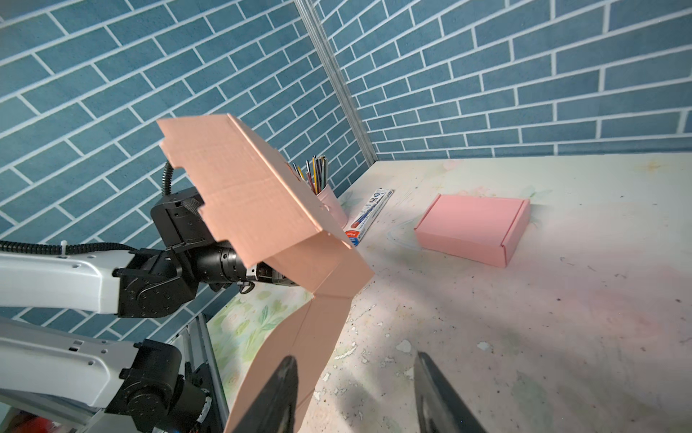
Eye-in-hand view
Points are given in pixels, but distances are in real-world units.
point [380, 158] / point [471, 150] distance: 36.4 centimeters
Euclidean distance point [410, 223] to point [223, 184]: 46.8 centimeters
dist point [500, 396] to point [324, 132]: 77.8 centimeters
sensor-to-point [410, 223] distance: 54.2 centimeters
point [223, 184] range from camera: 11.4 centimeters
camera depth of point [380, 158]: 94.1 centimeters
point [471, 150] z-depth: 64.8 centimeters
